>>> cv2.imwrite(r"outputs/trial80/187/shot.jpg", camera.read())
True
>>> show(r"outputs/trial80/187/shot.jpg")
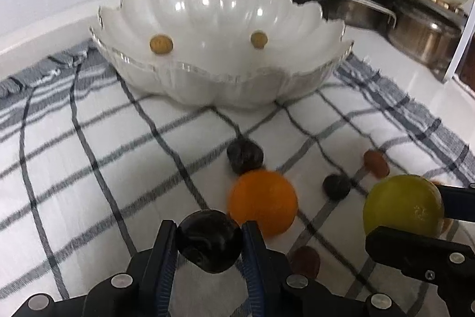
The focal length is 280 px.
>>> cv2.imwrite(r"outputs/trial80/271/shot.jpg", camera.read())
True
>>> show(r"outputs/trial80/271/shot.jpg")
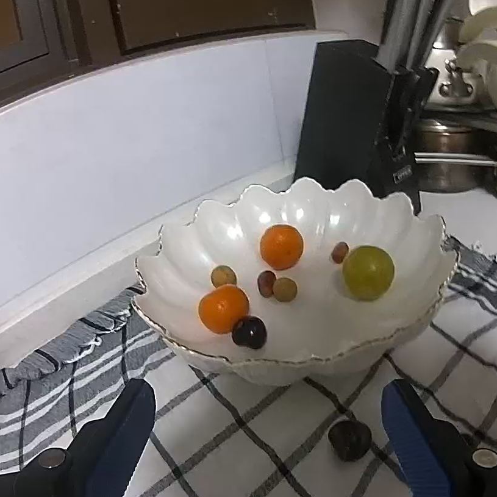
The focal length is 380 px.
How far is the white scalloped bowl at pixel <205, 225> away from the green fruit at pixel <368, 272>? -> 0.193 m
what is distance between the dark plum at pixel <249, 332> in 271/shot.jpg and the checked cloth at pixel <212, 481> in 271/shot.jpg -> 0.124 m
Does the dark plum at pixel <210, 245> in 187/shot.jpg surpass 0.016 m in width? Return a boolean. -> True
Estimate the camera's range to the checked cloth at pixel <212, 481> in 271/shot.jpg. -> 0.229 m
